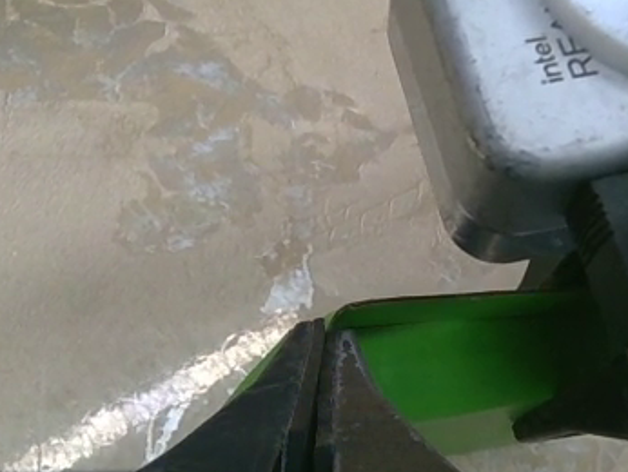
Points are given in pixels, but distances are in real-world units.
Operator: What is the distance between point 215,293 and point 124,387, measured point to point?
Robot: 45 millimetres
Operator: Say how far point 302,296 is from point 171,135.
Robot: 81 millimetres
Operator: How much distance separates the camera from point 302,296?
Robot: 262 millimetres
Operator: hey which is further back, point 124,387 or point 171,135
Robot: Point 171,135
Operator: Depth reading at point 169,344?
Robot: 237 millimetres
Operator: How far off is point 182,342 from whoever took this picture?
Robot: 239 millimetres
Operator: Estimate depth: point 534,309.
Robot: 185 millimetres
